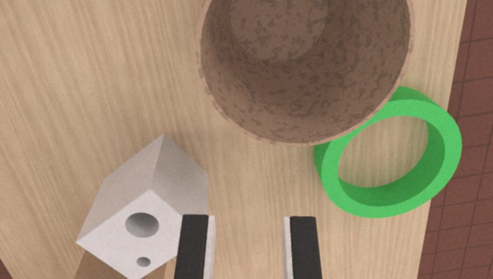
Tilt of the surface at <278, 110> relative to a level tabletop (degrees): 83 degrees
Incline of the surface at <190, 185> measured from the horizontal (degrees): 90 degrees
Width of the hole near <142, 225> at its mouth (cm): 2.0 cm
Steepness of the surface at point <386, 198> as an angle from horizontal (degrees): 90 degrees
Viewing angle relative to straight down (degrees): 30 degrees
